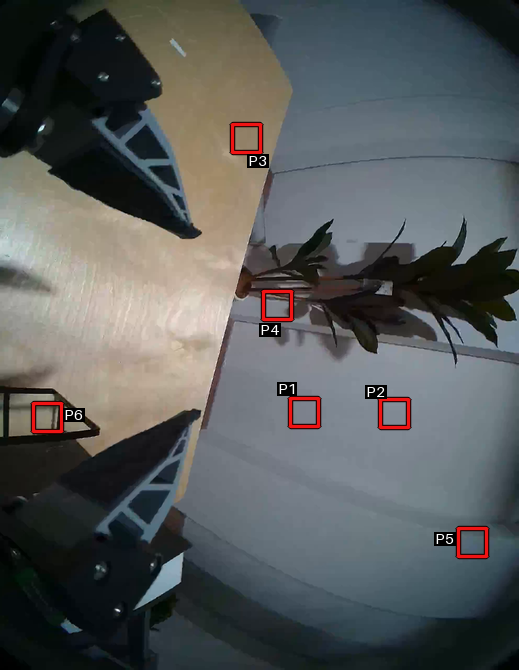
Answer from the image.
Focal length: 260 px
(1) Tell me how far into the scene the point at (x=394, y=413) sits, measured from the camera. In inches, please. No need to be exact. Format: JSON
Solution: {"value_in": 49}
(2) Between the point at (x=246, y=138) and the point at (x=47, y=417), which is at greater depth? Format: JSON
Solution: {"value": "point at (x=246, y=138)"}
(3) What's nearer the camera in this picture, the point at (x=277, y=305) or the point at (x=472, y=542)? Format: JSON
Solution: {"value": "point at (x=472, y=542)"}
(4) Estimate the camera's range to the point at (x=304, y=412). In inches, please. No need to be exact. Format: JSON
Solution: {"value_in": 58}
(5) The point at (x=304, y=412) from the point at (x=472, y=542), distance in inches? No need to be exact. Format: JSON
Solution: {"value_in": 41}
